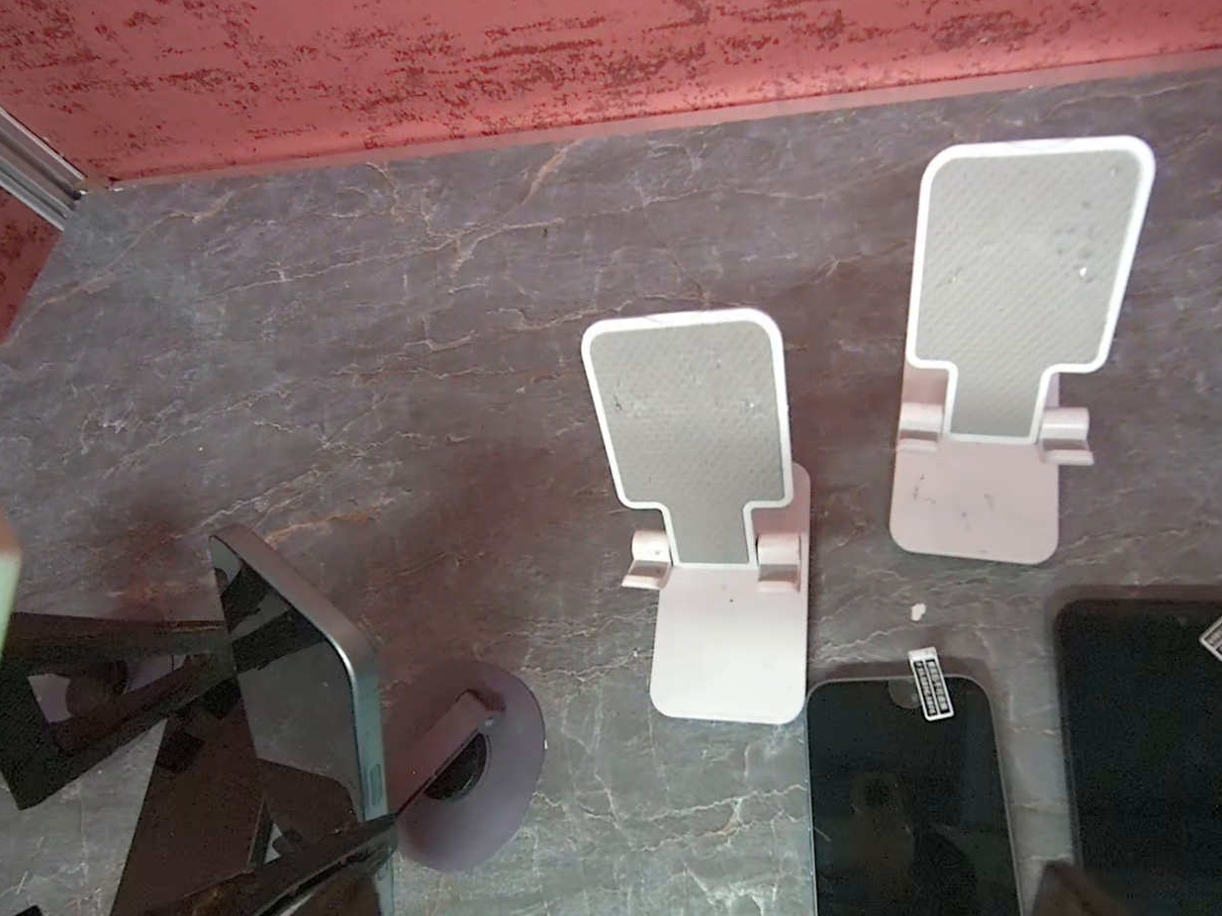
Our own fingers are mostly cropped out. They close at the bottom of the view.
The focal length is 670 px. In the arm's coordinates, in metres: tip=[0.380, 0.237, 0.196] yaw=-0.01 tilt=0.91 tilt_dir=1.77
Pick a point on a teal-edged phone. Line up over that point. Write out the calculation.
Teal-edged phone: pixel (296, 674)
Where the gripper would land: (813, 866)
Error right in the image ~ -0.136 m
Error up in the image ~ 0.052 m
Image right, in the arm's axes = (cos(yaw), sin(yaw)) = (cos(-0.01), sin(-0.01)) = (1.000, -0.010)
Image up, in the arm's axes = (-sin(yaw), cos(yaw)) = (0.010, 1.000)
Move = error right * image right + error up * image up = -0.136 * (1.000, -0.010) + 0.052 * (0.010, 1.000) = (-0.135, 0.053) m
Goal = tip + move = (0.380, 0.237) + (-0.135, 0.053) = (0.245, 0.290) m
Length of the move = sqrt((-0.135)**2 + 0.053**2) = 0.145 m
Already lined up (within 0.02 m)? 0.145 >= 0.02, so no
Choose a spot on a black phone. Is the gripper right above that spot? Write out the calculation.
Black phone: pixel (1183, 823)
Where the gripper would land: (813, 866)
Error right in the image ~ 0.127 m
Error up in the image ~ 0.011 m
Image right, in the arm's axes = (cos(yaw), sin(yaw)) = (cos(-0.01), sin(-0.01)) = (1.000, -0.010)
Image up, in the arm's axes = (-sin(yaw), cos(yaw)) = (0.010, 1.000)
Move = error right * image right + error up * image up = 0.127 * (1.000, -0.010) + 0.011 * (0.010, 1.000) = (0.127, 0.010) m
Goal = tip + move = (0.380, 0.237) + (0.127, 0.010) = (0.507, 0.247) m
Length of the move = sqrt(0.127**2 + 0.010**2) = 0.127 m
Lined up (within 0.02 m)? 0.127 >= 0.02, so no
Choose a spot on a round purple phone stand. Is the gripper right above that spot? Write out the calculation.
Round purple phone stand: pixel (476, 774)
Where the gripper would land: (813, 866)
Error right in the image ~ -0.146 m
Error up in the image ~ 0.035 m
Image right, in the arm's axes = (cos(yaw), sin(yaw)) = (cos(-0.01), sin(-0.01)) = (1.000, -0.010)
Image up, in the arm's axes = (-sin(yaw), cos(yaw)) = (0.010, 1.000)
Move = error right * image right + error up * image up = -0.146 * (1.000, -0.010) + 0.035 * (0.010, 1.000) = (-0.146, 0.036) m
Goal = tip + move = (0.380, 0.237) + (-0.146, 0.036) = (0.234, 0.273) m
Length of the move = sqrt((-0.146)**2 + 0.036**2) = 0.150 m
Lined up (within 0.02 m)? 0.150 >= 0.02, so no
